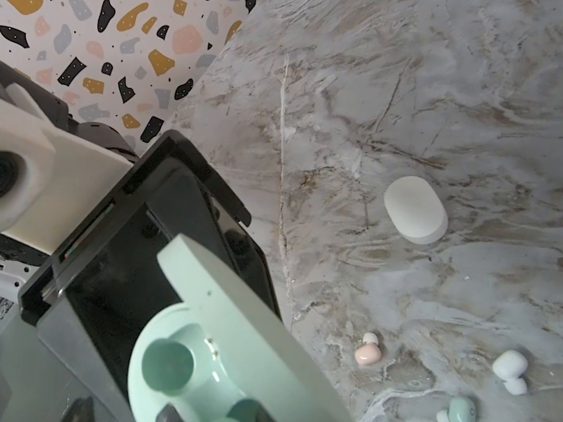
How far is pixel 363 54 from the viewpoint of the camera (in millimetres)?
520

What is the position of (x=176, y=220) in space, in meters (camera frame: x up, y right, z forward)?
(-0.003, -0.038, 0.133)

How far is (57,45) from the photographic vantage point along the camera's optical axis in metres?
0.57

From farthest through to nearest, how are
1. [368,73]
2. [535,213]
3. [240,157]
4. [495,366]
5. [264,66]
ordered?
[264,66] > [240,157] > [368,73] > [535,213] > [495,366]

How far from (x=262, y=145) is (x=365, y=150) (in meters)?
0.14

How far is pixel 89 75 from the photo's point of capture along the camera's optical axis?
62.5 centimetres

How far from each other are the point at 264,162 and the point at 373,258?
191 mm

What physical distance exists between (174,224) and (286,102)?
0.45 metres

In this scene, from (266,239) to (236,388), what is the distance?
37.8 cm

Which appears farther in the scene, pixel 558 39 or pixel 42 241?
pixel 558 39

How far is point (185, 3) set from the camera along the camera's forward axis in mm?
671

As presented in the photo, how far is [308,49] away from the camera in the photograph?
1.878 feet

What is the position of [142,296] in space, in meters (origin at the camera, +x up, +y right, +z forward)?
(-0.034, -0.060, 0.156)

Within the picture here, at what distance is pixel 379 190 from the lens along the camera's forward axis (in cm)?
43.9

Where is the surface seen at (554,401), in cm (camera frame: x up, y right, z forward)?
(-11.9, 17.4, 32.2)

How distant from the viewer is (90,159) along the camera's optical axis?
136 millimetres

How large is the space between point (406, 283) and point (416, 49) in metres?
0.25

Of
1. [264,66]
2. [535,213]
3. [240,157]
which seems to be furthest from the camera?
[264,66]

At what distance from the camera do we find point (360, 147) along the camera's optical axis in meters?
0.47

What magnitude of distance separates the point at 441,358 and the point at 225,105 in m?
0.43

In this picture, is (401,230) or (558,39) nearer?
(401,230)

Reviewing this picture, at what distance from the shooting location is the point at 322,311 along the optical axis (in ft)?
1.36

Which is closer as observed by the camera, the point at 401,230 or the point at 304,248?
the point at 401,230
